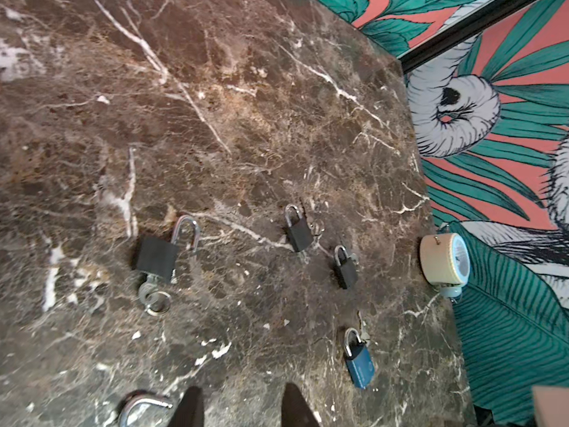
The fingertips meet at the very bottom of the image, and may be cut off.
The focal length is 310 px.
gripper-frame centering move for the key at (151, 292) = 2.6 inches left / 2.6 inches down
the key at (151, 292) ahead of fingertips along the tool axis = 5.2 inches
